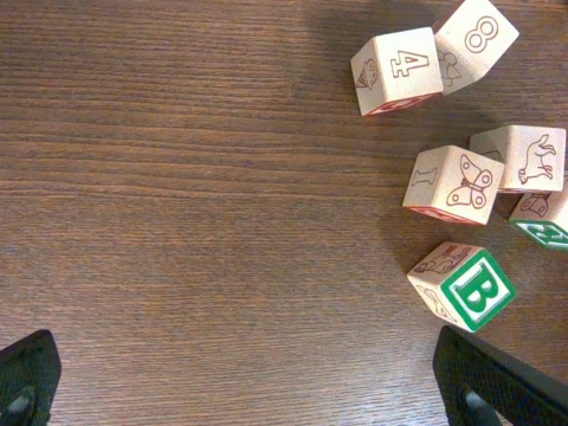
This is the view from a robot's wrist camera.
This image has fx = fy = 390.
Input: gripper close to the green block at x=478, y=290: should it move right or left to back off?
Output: left
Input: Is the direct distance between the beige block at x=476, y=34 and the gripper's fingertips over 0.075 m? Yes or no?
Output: yes
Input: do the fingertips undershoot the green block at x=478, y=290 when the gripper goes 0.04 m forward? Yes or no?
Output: yes
